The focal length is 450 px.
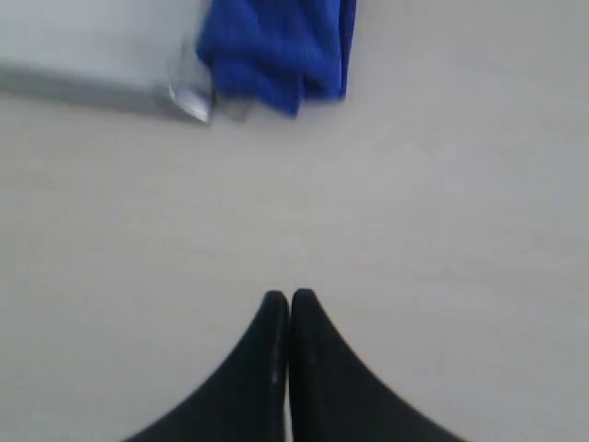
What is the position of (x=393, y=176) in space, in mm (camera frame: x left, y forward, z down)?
(-58, 263, -15)

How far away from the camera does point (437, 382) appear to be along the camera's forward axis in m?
0.242

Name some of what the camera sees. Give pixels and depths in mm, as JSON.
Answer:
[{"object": "blue cloth", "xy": [277, 46], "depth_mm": 238}]

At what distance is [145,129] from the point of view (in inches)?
10.83

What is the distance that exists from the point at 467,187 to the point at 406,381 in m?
0.112

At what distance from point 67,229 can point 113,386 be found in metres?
0.093

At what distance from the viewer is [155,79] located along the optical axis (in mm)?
272

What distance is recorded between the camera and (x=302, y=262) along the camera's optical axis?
0.258 m

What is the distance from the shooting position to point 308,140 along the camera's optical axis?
26.8 centimetres

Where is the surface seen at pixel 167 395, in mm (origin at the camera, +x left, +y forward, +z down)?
(68, 248, 105)

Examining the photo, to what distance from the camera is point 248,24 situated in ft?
0.781

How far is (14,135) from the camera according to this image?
0.279m

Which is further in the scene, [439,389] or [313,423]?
[439,389]

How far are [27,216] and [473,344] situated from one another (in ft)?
0.868

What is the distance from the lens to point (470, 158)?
26.2 cm

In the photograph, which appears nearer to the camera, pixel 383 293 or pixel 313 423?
pixel 313 423

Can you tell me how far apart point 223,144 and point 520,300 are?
0.618 feet
